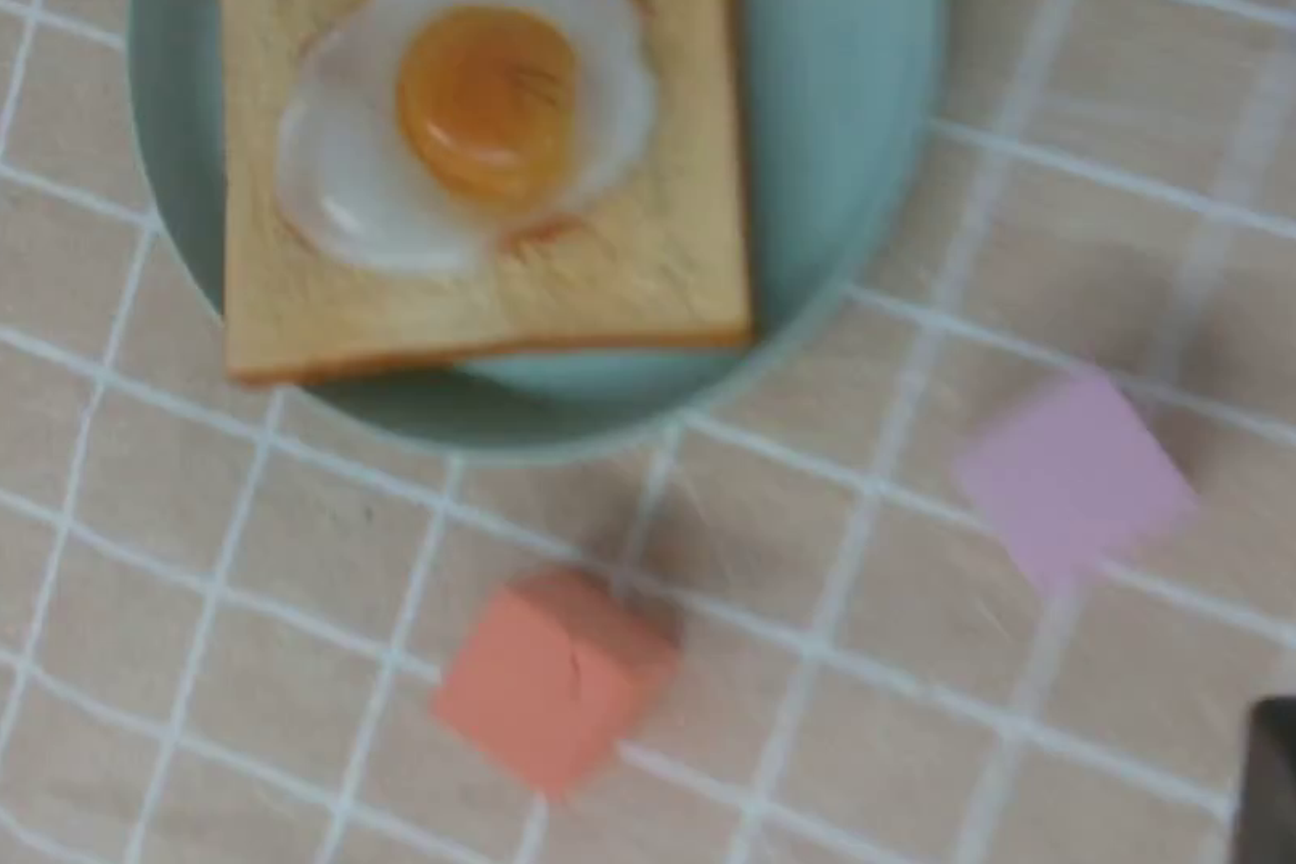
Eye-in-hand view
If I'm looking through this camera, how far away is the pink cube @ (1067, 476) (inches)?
11.0 inches

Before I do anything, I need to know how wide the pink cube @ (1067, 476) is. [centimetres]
3.5 centimetres

